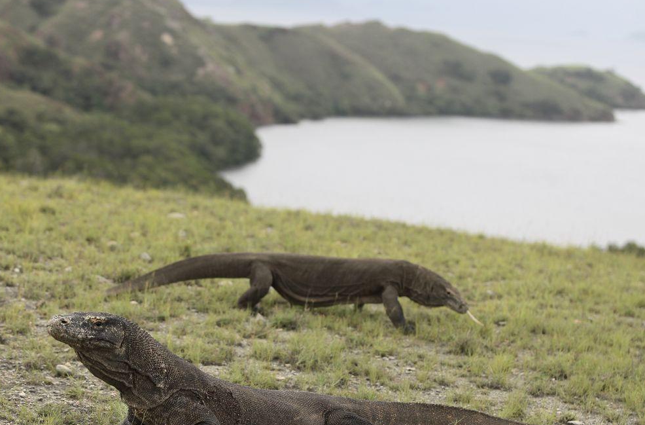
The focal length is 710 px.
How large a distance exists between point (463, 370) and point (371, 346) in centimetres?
102

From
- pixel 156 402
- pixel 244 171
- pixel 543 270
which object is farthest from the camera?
pixel 244 171

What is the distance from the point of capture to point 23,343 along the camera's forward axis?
635 centimetres

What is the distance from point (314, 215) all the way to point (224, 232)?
3.23 meters

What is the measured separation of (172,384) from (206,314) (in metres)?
3.45

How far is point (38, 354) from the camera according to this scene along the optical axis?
6131 millimetres

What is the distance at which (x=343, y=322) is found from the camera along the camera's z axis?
27.6 feet

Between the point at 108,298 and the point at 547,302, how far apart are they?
5.99m

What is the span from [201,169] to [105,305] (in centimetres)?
4205

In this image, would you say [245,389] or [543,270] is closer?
[245,389]

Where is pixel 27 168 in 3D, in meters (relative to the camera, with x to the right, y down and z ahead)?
(-11.38, -1.69, 26.88)

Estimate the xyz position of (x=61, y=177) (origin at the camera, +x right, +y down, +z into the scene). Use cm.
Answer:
(-602, -82, 1612)

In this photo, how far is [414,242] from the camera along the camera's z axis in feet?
43.2

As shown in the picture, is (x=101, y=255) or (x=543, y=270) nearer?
(x=101, y=255)

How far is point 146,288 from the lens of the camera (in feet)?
27.0

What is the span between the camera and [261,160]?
66.4 m

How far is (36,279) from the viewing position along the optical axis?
8040 millimetres

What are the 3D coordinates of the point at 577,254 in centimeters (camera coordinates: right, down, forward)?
(505, 83, 1423)

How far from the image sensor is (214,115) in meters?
73.2

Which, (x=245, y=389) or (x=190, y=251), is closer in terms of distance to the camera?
(x=245, y=389)

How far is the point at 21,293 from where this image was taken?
7.64 meters

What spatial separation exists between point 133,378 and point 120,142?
5194 centimetres

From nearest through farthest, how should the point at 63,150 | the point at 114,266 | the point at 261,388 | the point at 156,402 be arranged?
the point at 156,402
the point at 261,388
the point at 114,266
the point at 63,150
